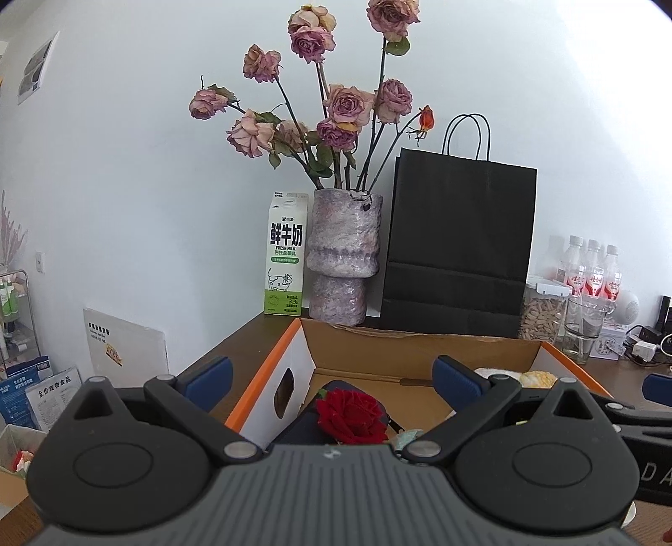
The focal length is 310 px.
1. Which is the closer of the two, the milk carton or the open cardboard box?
The open cardboard box is closest.
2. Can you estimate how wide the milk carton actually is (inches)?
That'd be about 2.8 inches.
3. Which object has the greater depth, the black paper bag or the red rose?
The black paper bag, I'd say.
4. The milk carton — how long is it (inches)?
About 9.2 inches.
